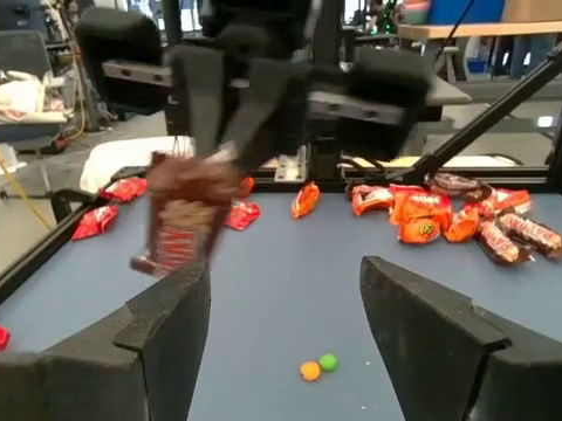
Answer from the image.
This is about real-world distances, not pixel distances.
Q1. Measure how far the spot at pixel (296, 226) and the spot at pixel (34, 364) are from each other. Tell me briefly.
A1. Just about 50.6 centimeters.

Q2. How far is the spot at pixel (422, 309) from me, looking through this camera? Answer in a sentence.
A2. The camera is 7.6 centimeters from the spot at pixel (422, 309).

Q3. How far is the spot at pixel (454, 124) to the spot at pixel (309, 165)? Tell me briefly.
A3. Straight line: 54.9 centimeters.

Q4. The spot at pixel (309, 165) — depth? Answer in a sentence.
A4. The spot at pixel (309, 165) sits about 63.3 centimeters away.

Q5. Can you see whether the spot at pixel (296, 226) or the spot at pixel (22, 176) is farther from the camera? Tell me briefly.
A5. Probably the spot at pixel (22, 176).

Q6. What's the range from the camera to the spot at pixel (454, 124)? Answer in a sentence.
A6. It's 99.1 centimeters away.

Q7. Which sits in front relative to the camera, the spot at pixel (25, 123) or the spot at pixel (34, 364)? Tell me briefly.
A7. The spot at pixel (34, 364).

